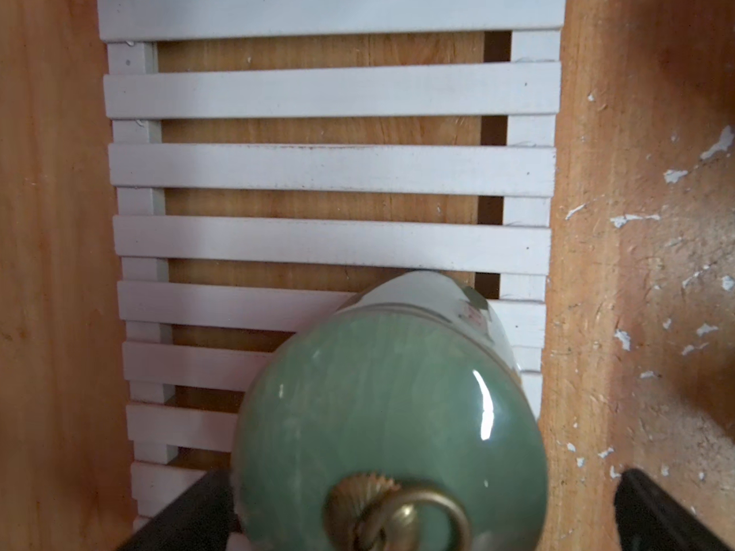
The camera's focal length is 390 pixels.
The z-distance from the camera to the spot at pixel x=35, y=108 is 23.6 centimetres.
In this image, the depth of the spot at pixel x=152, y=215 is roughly 20.8 centimetres.
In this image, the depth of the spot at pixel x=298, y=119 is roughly 19.2 centimetres.
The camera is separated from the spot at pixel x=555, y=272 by 17.1 centimetres.
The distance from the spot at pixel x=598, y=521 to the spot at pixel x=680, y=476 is 4.4 centimetres.
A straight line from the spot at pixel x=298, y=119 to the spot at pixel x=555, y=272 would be 14.1 centimetres long.
